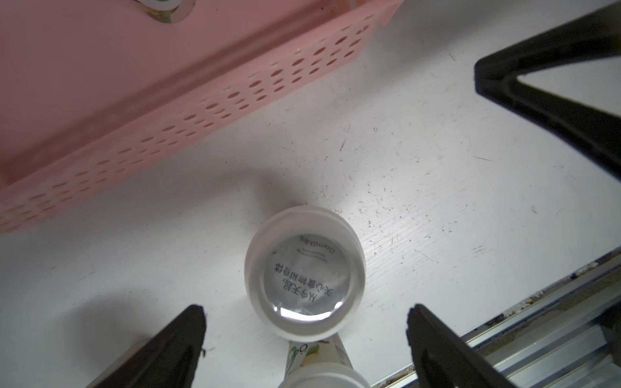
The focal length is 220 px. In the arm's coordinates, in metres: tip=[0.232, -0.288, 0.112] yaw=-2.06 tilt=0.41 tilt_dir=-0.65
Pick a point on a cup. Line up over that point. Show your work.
Cup: pixel (303, 268)
Going straight down, the gripper lands at: (304, 285)
Gap right in the picture ≈ 0.000 m
Gap up in the picture ≈ 0.009 m
Picture right, in the arm's axes = (cos(yaw), sin(yaw)) = (cos(-2.06), sin(-2.06)) = (-0.470, -0.883)
Picture up, in the arm's axes = (-sin(yaw), cos(yaw)) = (0.883, -0.470)
Move = gap right · picture right + gap up · picture up = 0.000 · (-0.470, -0.883) + 0.009 · (0.883, -0.470) = (0.008, -0.004) m
Target = tip + move = (0.232, -0.288) + (0.008, -0.004) = (0.240, -0.292) m
Distance to move = √(0.008² + (-0.004)²) = 0.009 m
Already lined up (within 0.02 m)? 0.009 < 0.02, so yes
